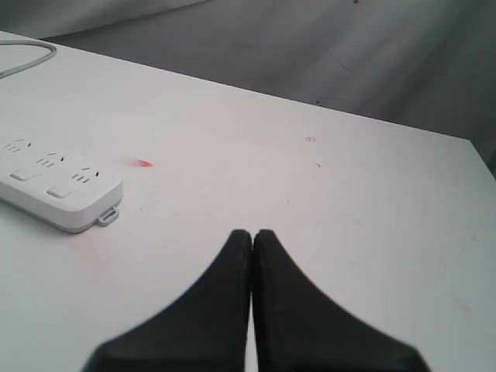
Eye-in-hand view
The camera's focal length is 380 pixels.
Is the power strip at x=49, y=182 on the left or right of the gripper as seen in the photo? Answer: Confirmed: left.
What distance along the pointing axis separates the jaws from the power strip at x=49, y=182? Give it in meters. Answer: 0.221 m ahead.
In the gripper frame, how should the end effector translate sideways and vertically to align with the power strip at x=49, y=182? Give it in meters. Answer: It's 0.177 m to the left and 0.057 m down.
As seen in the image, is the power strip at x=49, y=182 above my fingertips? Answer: Yes.
